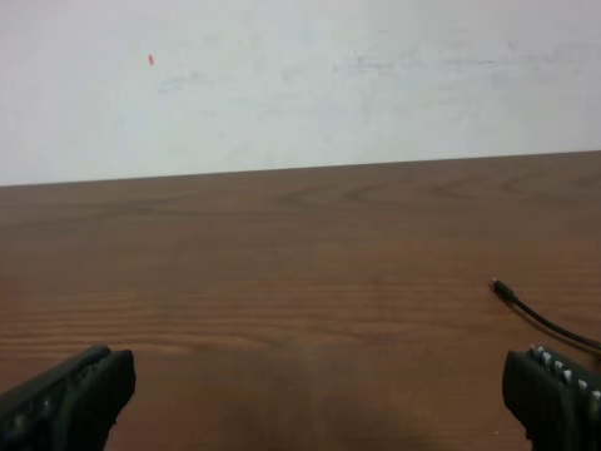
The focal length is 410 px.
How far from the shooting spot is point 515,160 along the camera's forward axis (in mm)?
590

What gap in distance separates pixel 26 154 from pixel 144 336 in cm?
43.1

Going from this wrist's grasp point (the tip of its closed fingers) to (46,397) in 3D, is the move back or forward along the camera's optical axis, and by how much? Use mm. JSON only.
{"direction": "back", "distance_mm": 22}

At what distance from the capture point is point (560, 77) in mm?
551

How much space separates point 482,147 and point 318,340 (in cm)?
43.8

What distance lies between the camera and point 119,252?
45.6cm

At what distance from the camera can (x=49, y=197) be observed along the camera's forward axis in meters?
0.59

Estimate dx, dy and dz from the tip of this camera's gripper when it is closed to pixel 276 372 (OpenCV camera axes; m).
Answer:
(-0.022, 0.075, 0.205)

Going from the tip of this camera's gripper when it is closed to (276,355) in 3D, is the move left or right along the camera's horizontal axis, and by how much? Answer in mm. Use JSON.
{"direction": "left", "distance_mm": 23}

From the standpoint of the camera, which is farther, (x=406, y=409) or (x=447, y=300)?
(x=447, y=300)

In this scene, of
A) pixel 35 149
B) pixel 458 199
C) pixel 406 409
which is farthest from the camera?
pixel 35 149

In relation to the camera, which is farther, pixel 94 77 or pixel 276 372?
pixel 94 77

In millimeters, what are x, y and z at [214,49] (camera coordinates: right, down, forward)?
(-112, -231, 538)

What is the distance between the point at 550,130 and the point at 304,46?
0.39 meters

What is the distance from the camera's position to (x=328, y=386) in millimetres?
287

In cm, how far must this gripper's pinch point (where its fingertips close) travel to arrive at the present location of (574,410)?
5.2

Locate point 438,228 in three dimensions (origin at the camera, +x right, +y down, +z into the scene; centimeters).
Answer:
(15.6, 0.3, 45.1)

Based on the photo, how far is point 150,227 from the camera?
50.0 centimetres

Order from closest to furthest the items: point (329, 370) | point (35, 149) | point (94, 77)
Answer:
point (329, 370)
point (94, 77)
point (35, 149)

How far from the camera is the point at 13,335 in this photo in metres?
0.36

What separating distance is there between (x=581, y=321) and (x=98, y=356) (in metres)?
0.36

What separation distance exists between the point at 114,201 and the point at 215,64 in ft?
0.76

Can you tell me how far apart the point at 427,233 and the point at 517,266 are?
0.10 meters

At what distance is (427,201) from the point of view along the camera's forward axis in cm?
50.7

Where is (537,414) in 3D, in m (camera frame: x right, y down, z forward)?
(0.051, 0.041, 0.084)

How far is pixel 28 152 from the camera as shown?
0.61 meters

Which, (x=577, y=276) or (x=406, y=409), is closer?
(x=406, y=409)
